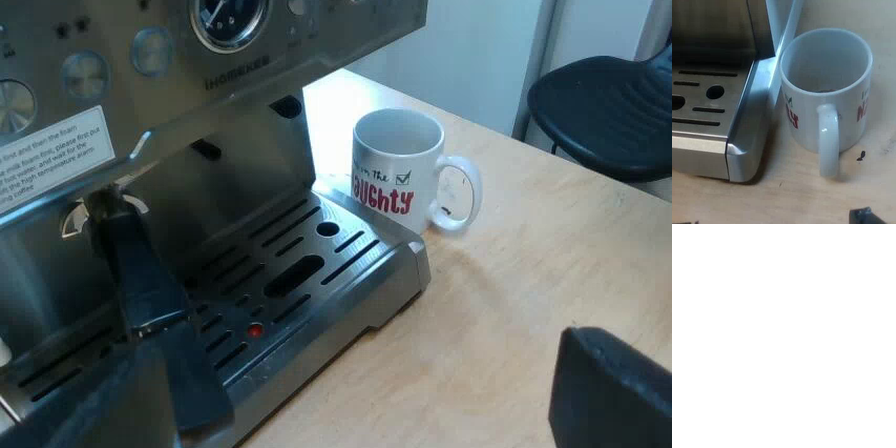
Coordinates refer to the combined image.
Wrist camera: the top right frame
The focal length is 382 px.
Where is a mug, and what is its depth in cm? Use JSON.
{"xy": [826, 94], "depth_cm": 31.4}
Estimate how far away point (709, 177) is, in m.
0.398
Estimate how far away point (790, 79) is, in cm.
36.5
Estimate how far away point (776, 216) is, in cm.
36.3
